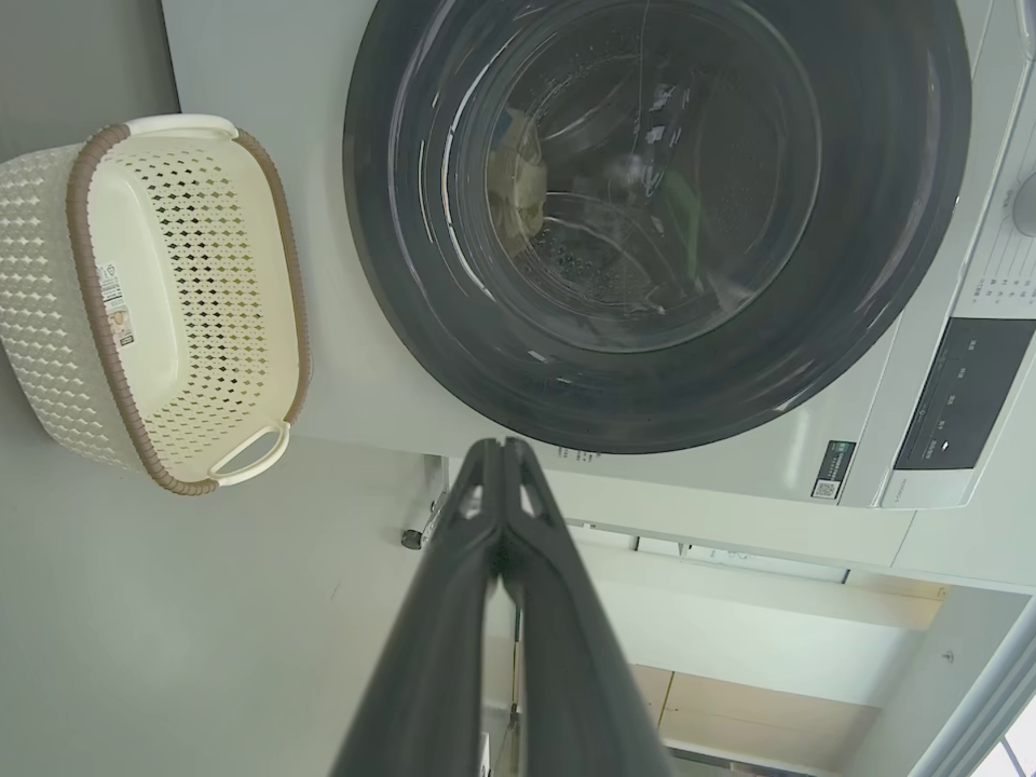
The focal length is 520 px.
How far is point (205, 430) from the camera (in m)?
0.49
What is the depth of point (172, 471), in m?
0.43
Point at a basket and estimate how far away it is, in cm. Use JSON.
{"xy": [131, 228], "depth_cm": 47.7}
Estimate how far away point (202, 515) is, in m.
0.62
